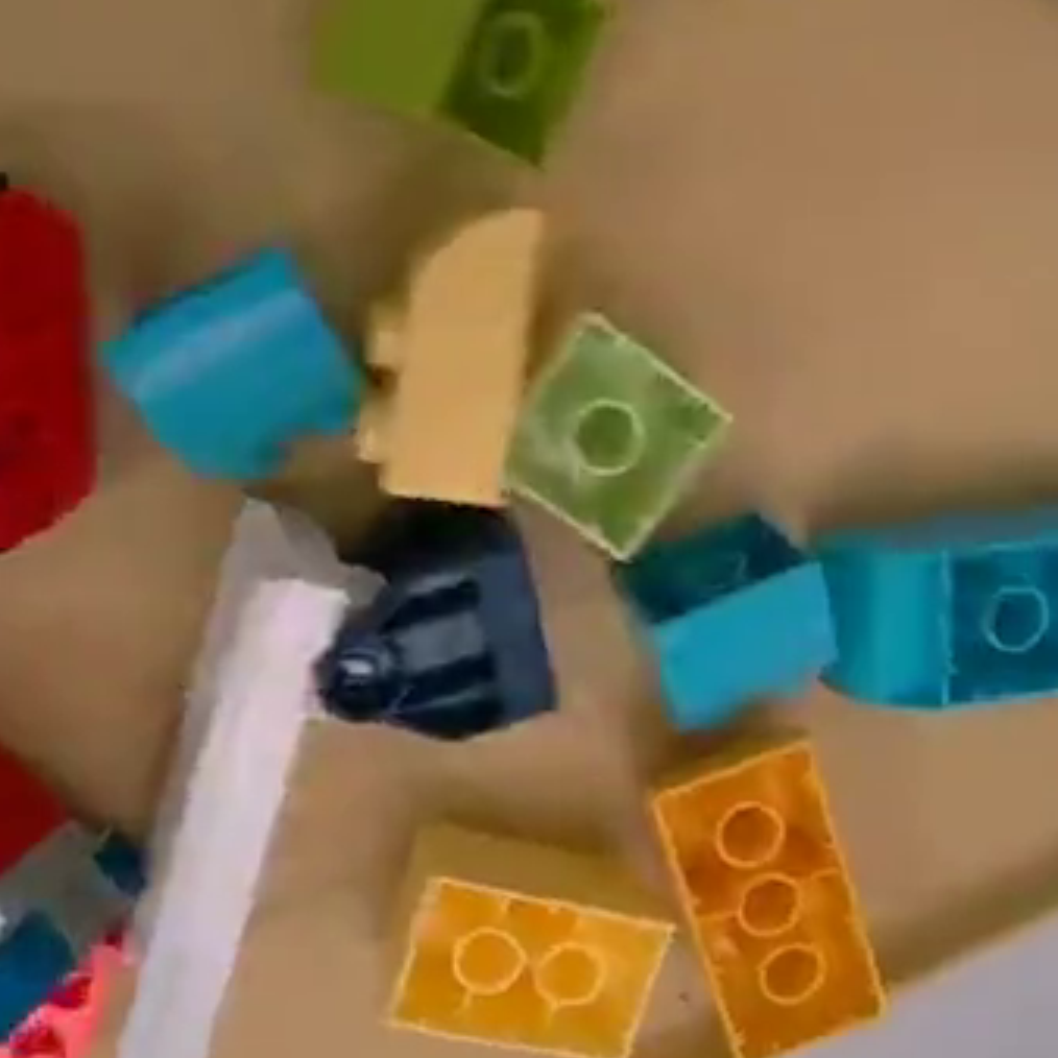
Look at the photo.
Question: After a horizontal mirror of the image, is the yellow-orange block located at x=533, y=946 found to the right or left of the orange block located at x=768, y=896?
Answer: right

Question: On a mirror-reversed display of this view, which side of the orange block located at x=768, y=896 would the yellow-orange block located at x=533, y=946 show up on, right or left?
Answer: right

